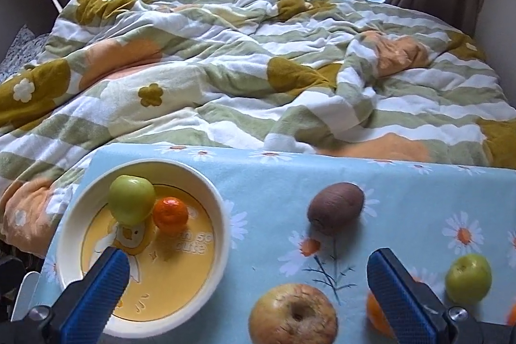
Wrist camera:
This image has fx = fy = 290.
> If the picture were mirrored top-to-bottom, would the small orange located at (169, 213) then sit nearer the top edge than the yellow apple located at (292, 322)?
No.
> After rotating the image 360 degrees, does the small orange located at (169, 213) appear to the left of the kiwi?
Yes.
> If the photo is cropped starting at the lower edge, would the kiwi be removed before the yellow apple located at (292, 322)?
No.
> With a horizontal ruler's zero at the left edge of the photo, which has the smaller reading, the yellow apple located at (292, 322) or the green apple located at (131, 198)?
The green apple.
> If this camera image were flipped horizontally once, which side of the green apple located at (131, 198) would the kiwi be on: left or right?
Left.
